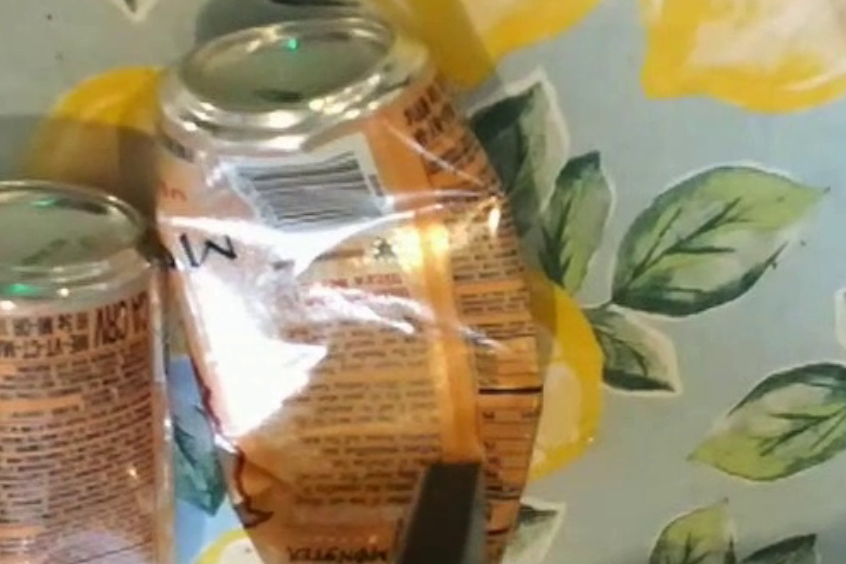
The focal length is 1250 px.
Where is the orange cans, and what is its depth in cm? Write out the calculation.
Position in the image: (329, 340)
Endpoints: (188, 346), (517, 248)
Size in pixels = √((517 - 188)² + (346 - 248)²) = 343 px
Physical size ≈ 8.1 cm
Depth = focal length · physical size / size in pixels = 1250 · 8.1 / 343 = 29.5 cm
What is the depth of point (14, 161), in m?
0.302
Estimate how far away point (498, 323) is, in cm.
29.5
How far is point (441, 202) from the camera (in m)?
0.273
